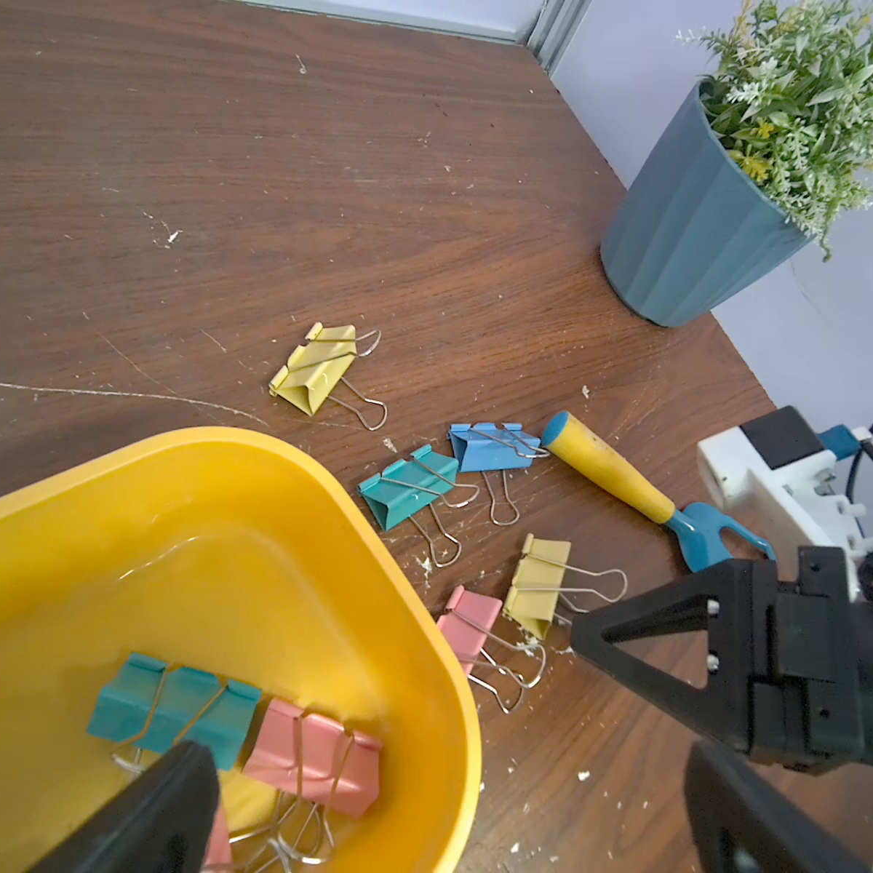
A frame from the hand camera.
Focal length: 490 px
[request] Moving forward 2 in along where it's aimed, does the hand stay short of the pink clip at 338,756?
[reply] Yes.
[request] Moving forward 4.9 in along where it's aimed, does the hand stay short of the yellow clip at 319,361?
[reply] Yes.
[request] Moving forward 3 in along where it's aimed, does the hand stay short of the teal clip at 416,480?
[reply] Yes.
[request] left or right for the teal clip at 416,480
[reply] left
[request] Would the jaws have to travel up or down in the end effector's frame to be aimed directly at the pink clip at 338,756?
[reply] down
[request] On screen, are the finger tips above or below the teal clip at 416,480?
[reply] Below.
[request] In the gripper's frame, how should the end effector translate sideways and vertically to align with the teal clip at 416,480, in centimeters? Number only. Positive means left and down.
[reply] [1.5, 3.5]
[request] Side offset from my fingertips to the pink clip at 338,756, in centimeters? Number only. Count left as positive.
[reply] 4.2
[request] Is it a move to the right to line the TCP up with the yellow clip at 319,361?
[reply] No.
